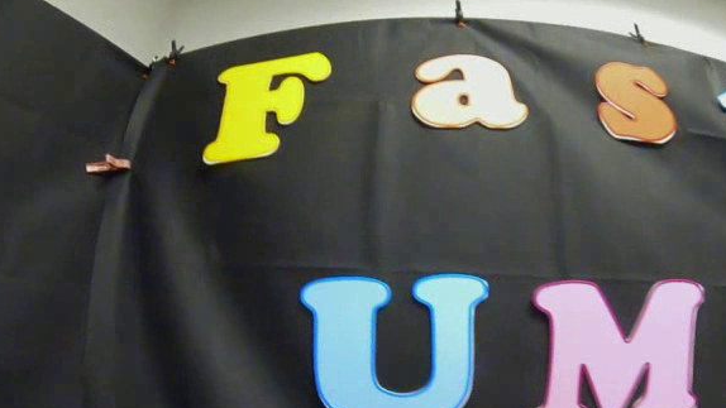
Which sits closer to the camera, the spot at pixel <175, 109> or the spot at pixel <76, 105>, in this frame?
The spot at pixel <76, 105>.
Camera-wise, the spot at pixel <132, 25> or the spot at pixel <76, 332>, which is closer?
The spot at pixel <76, 332>.
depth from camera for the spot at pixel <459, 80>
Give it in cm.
Approx. 85.7 cm.
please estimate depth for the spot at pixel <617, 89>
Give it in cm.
Approx. 77.1 cm.
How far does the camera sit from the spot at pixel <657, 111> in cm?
Approx. 73.1 cm.
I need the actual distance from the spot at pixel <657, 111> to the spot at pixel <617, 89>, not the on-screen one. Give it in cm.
Approx. 10.7 cm.
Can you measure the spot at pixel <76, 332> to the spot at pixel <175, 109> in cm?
Approx. 66.7 cm.
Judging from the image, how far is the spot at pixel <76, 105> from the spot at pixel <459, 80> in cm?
Approx. 89.9 cm.
